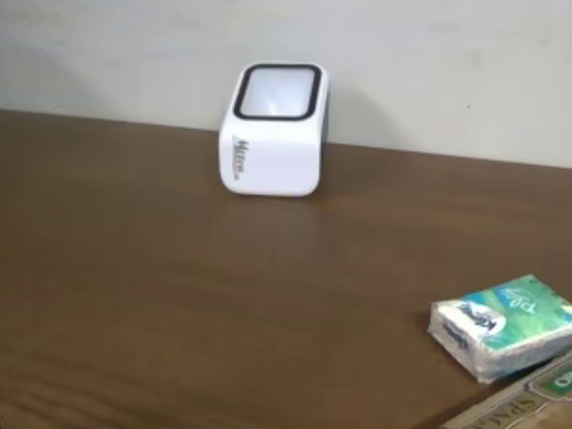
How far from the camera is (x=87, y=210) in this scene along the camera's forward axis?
0.545 m

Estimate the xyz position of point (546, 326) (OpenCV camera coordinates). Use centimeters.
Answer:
(14.6, 6.3, 33.9)

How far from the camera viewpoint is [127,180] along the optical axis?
1.963 ft

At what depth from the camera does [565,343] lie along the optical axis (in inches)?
13.39

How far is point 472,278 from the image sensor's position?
428 mm

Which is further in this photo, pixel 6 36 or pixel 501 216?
pixel 6 36

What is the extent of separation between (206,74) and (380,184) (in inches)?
9.66

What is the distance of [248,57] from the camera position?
656 millimetres

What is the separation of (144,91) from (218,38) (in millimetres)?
122

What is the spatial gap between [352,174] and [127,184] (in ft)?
0.704

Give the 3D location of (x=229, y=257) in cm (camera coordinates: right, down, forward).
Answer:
(-4.3, 3.3, 46.8)

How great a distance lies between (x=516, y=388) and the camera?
0.967ft

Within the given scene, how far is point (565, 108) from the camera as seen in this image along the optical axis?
0.560 meters

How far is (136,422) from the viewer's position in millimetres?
325

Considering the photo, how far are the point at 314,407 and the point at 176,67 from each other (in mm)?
473

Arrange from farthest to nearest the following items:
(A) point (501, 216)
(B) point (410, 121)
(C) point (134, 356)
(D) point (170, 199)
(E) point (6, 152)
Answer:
(E) point (6, 152), (B) point (410, 121), (D) point (170, 199), (A) point (501, 216), (C) point (134, 356)

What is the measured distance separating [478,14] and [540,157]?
0.495ft

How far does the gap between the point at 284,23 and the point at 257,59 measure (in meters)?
0.049

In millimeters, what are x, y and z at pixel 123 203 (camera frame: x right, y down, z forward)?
(-146, -10, 557)

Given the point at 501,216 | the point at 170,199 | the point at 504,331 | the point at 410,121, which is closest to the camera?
the point at 504,331

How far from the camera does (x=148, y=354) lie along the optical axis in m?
0.374

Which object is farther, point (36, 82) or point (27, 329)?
point (36, 82)

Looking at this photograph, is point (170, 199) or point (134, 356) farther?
point (170, 199)
